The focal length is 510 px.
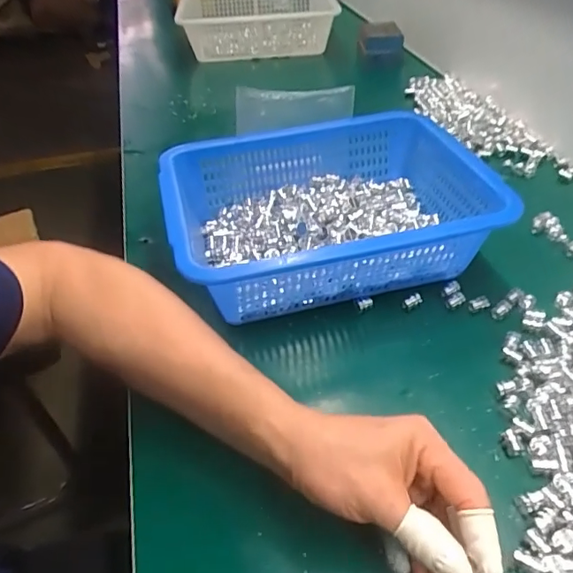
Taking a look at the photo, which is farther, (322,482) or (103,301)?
(103,301)

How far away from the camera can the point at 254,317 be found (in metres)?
0.46

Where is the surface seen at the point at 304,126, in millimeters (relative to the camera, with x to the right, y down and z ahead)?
(20, -173, 550)

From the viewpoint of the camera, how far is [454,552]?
0.872 feet

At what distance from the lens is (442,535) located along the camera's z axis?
10.75 inches

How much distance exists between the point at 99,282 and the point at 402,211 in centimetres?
33.4

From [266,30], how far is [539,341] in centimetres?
83.7

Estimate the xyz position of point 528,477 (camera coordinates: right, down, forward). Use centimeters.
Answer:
(16.8, 13.3, 35.4)

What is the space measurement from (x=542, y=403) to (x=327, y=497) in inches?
7.85

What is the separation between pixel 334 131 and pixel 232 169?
0.12 meters

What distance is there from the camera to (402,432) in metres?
0.30

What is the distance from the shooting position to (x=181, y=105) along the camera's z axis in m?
0.83

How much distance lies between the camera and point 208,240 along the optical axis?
20.63 inches

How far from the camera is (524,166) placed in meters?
0.65

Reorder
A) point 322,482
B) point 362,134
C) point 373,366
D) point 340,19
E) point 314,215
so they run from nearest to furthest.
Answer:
point 322,482
point 373,366
point 314,215
point 362,134
point 340,19

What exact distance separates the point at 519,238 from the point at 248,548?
1.440 ft

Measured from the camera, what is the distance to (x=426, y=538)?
27.0cm

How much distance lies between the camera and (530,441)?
368 millimetres

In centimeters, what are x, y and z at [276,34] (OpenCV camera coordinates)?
(-2.1, -51.2, 103.1)

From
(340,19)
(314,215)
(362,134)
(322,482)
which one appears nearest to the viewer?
(322,482)

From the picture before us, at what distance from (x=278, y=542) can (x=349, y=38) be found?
0.90m

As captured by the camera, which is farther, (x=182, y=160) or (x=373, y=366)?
(x=182, y=160)
